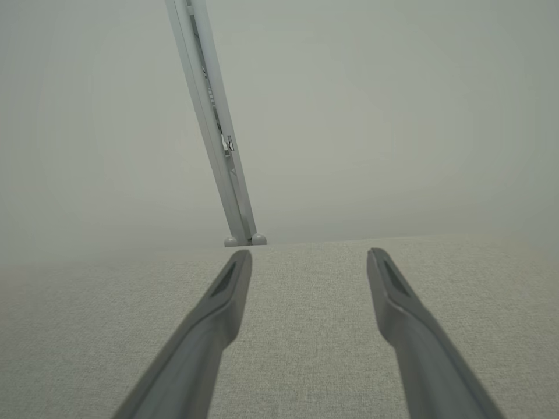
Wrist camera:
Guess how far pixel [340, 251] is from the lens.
The camera is 41.7 centimeters from pixel [340, 251].
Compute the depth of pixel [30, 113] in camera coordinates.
It's roughly 75.1 centimeters from the lens.
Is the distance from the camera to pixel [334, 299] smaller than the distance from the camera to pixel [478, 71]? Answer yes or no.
Yes.
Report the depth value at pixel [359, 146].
Estimated at 63.6 centimeters.
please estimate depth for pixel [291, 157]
About 68.2 centimeters from the camera.
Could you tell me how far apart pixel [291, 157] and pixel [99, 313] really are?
~47.7 centimeters
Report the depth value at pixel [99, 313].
Depth: 35.6 centimeters.
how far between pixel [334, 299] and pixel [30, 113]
That's roughly 86.6 centimeters.
